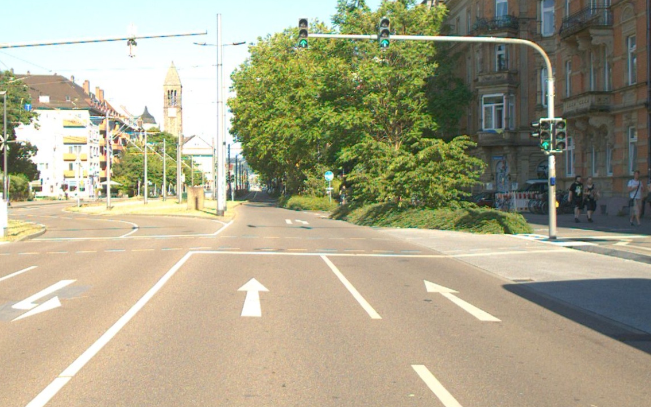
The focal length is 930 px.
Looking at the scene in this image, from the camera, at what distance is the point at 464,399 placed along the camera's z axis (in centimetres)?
708

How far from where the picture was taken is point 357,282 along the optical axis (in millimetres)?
15331

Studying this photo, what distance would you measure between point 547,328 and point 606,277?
560 centimetres

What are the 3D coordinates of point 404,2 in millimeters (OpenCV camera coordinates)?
(6095, -14887, 72139)

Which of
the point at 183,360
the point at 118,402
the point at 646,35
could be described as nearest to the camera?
the point at 118,402

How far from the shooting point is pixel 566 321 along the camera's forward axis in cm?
1135

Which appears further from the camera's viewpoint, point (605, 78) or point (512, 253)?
point (605, 78)

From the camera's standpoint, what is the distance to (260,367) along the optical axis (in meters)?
8.11

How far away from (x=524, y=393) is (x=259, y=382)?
208 centimetres

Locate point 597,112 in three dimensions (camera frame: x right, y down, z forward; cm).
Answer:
(1223, -390, 4231)

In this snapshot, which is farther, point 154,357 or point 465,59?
point 465,59

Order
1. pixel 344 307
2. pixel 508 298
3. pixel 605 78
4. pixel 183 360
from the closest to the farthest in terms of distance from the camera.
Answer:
pixel 183 360, pixel 344 307, pixel 508 298, pixel 605 78

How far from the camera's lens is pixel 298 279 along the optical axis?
1553cm

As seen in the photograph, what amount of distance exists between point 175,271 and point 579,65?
3365 centimetres

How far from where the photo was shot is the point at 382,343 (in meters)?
9.48

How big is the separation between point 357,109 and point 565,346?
6185 cm

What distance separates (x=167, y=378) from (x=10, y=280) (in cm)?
913

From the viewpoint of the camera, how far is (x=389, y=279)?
52.3 feet

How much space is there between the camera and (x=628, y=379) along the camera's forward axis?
312 inches

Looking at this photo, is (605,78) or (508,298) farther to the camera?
(605,78)

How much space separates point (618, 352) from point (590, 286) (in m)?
5.83

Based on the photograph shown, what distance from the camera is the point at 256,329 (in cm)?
1016

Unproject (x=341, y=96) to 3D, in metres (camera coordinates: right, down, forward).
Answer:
(1.20, -7.85, 71.62)
